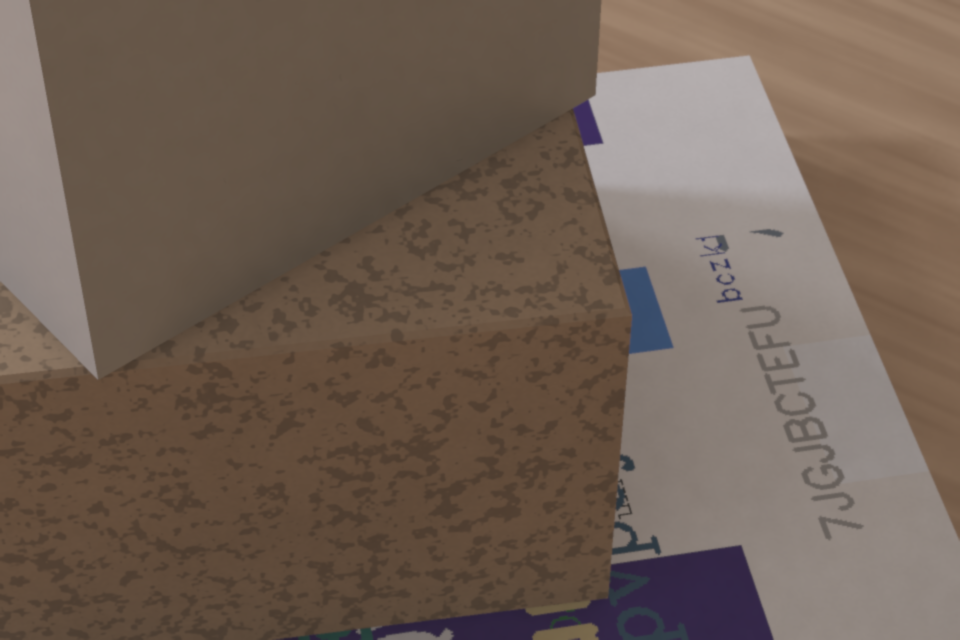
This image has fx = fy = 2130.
Q: depth from camera for the surface at (400, 169)
Round it.
A: The depth is 29 cm.
Q: Measure the straight-line distance from the surface at (581, 120) to the surface at (565, 225). Round it.
A: Around 12 cm.
Q: So how far away from us is the surface at (581, 120) in this picture? Round it.
A: Roughly 40 cm from the viewpoint.
Q: Can you tell how far the surface at (468, 514) is from the camera? Round it.
A: About 31 cm.
Q: Which is the more distant of the surface at (10, 388) and the surface at (773, 347)?
A: The more distant is the surface at (773, 347).
Q: From the camera's point of view, is the surface at (490, 495) more than 10 cm away? (Y/N)
A: Y
Q: Work out how far the surface at (10, 388) is from the surface at (400, 169). Round it.
A: That's roughly 6 cm.
